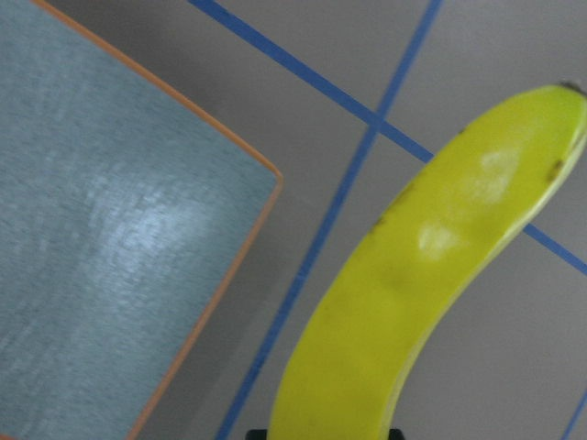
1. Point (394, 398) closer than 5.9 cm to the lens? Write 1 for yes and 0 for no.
0
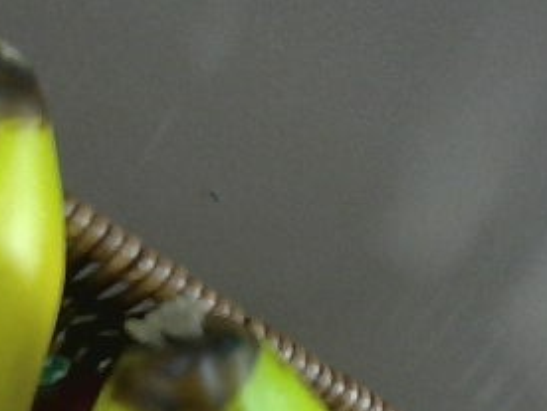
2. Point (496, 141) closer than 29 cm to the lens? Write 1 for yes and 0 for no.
1
